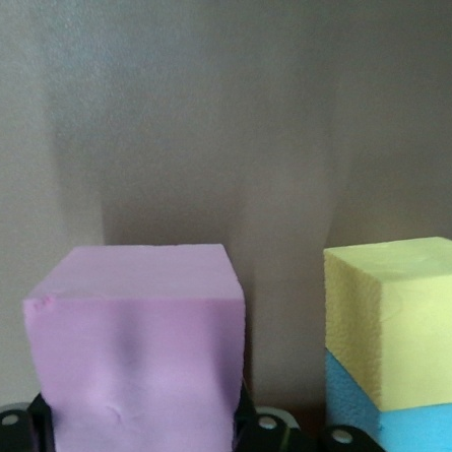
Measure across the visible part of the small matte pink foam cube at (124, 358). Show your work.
Physical size ≈ 6.1 cm
Edges: (33, 358), (242, 358)
Size in pixels = 242 − 33 = 209 px
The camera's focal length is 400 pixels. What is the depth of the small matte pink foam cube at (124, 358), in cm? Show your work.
Distance = focal length × physical size / size in pixels = 400 × 6.1 / 209 = 11.7 cm
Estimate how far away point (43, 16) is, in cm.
18.0
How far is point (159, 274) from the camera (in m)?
0.13
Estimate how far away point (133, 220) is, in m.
0.20
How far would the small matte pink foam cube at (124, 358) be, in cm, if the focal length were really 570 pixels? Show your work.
Distance = focal length × physical size / size in pixels = 570 × 6.1 / 209 = 16.6 cm
